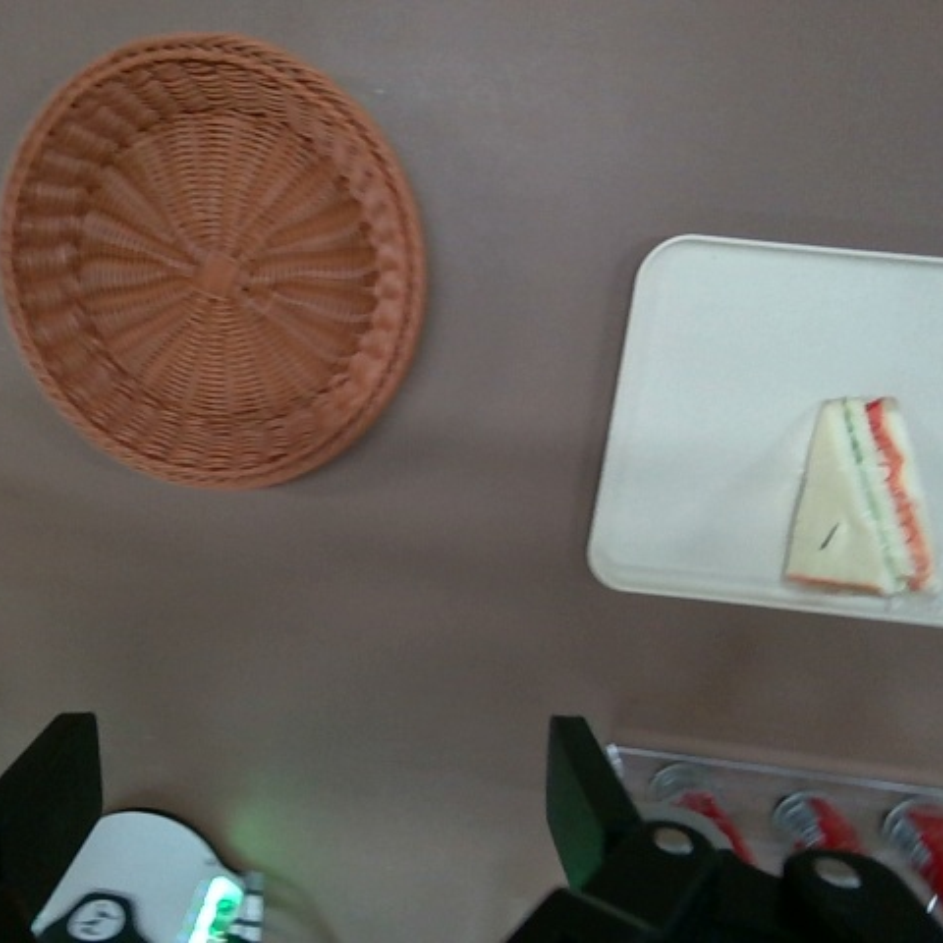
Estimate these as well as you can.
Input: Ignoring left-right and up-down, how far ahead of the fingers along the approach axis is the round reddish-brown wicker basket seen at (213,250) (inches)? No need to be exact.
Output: 16
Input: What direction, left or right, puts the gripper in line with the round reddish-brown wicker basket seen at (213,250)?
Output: left
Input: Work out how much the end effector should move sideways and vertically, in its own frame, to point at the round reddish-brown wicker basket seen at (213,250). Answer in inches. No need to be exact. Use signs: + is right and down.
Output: [-4, -6]
